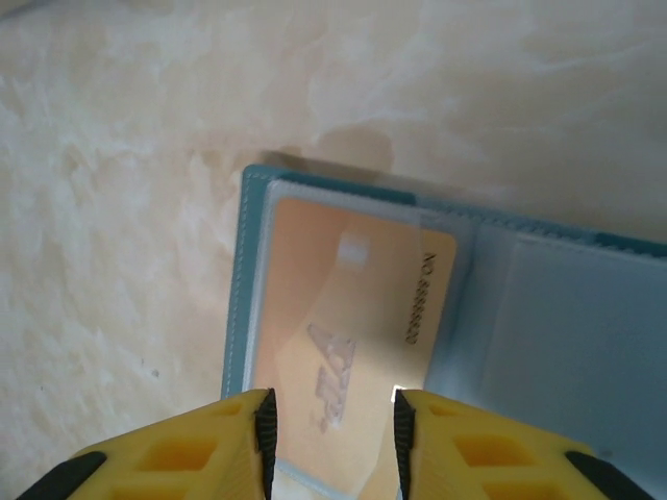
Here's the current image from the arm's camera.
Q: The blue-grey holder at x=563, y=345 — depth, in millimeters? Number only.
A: 92
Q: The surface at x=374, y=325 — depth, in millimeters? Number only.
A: 113
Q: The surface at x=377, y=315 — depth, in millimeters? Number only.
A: 112
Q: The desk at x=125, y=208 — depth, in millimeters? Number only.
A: 181
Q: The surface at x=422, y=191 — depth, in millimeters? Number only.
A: 112
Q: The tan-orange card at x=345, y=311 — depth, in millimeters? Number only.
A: 117
